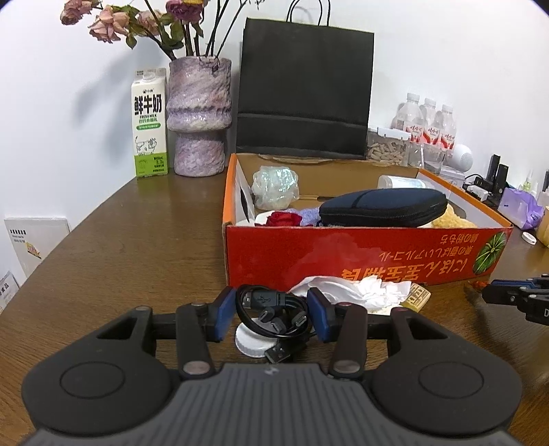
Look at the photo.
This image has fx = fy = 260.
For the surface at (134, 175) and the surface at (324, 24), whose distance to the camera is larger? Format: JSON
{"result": "surface at (134, 175)"}

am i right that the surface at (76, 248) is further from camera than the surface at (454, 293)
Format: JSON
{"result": true}

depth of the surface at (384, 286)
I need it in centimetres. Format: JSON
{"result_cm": 18.9}

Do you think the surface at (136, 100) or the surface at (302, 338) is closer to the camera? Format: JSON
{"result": "surface at (302, 338)"}

